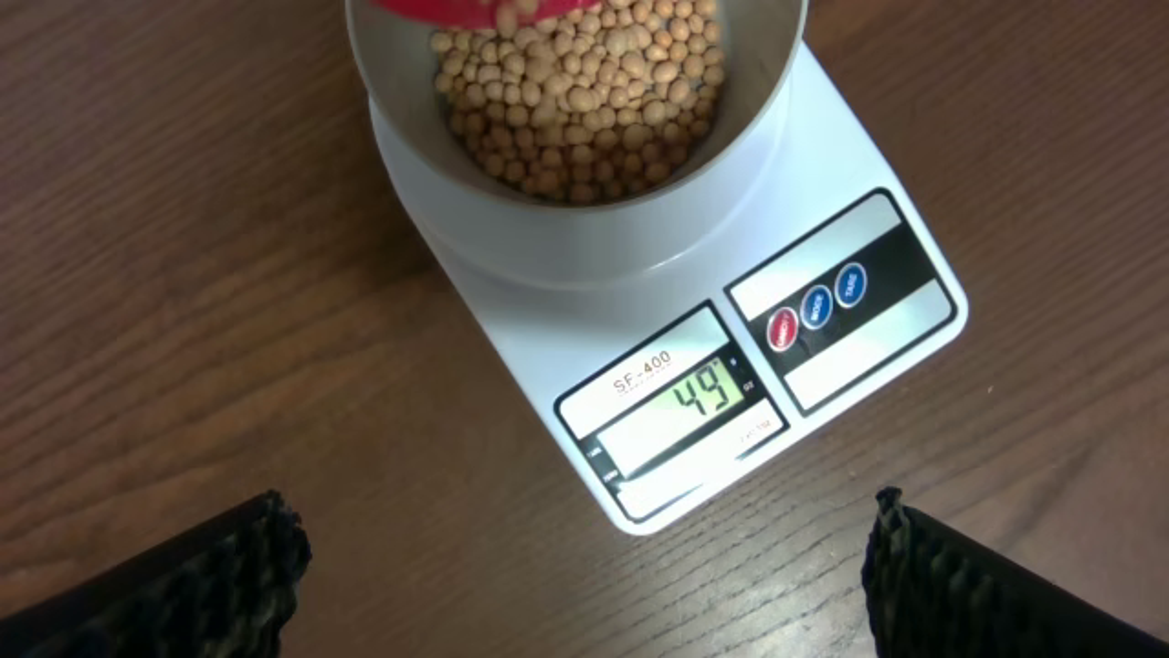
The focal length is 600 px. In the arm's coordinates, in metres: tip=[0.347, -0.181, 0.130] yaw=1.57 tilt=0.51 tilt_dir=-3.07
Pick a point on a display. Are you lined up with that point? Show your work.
Display: at (704, 395)
Spot straight below the gripper: (599, 442)
Gap right in the image ≈ 0.037 m
Gap up in the image ≈ 0.017 m
Image right, in the arm's axes = (cos(yaw), sin(yaw)) = (cos(1.57), sin(1.57)) = (0.001, 1.000)
Image up, in the arm's axes = (-sin(yaw), cos(yaw)) = (-1.000, 0.001)
Move = gap right × image right + gap up × image up = 0.037 × (0.001, 1.000) + 0.017 × (-1.000, 0.001) = (-0.017, 0.037) m
Goal = tip + move = (0.347, -0.181) + (-0.017, 0.037) = (0.330, -0.144) m
Length of the move = √((-0.017)² + 0.037²) = 0.041 m
Lined up (within 0.02 m)? 0.041 ≥ 0.02, so no
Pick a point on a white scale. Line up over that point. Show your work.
White scale: at (687, 362)
Spot straight below the gripper: (599, 442)
Gap right in the image ≈ 0.031 m
Gap up in the image ≈ 0.029 m
Image right, in the arm's axes = (cos(yaw), sin(yaw)) = (cos(1.57), sin(1.57)) = (0.001, 1.000)
Image up, in the arm's axes = (-sin(yaw), cos(yaw)) = (-1.000, 0.001)
Move = gap right × image right + gap up × image up = 0.031 × (0.001, 1.000) + 0.029 × (-1.000, 0.001) = (-0.029, 0.031) m
Goal = tip + move = (0.347, -0.181) + (-0.029, 0.031) = (0.318, -0.150) m
Length of the move = √((-0.029)² + 0.031²) = 0.042 m
Lined up already (within 0.02 m)? 0.042 ≥ 0.02, so no
